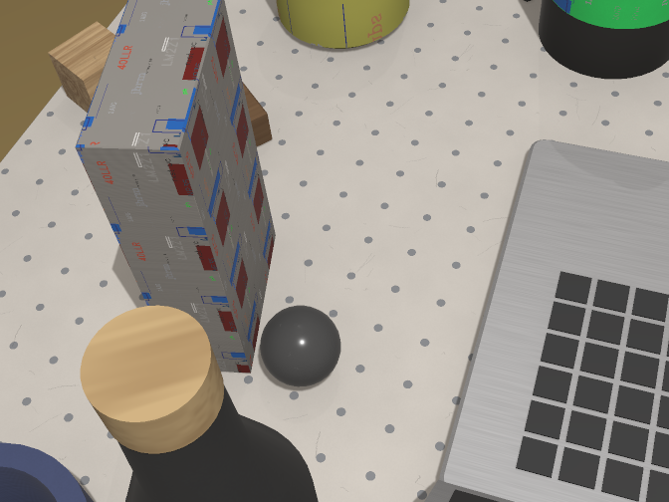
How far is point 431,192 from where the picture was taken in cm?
52.5

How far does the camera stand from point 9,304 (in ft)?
1.650

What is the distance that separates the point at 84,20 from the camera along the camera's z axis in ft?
6.490

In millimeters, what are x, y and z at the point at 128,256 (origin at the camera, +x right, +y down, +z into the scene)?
(-87, 2, 389)

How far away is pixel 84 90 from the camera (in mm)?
558

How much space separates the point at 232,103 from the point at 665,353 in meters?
0.237

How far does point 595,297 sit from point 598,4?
0.178 meters

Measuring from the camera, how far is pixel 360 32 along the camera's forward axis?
584mm

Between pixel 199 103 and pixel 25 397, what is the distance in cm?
20.6

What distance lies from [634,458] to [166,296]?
22.2cm

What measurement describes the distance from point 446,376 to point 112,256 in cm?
20.0

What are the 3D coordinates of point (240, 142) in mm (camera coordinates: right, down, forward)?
(-43, -50, 421)

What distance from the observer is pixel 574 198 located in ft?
1.640

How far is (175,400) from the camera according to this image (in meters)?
0.201

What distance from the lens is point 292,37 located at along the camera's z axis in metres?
0.612

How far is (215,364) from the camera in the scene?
0.697 feet

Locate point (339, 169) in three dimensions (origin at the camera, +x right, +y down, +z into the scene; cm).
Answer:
(0.3, -4.8, 54.1)

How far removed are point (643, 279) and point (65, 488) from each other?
0.969 ft
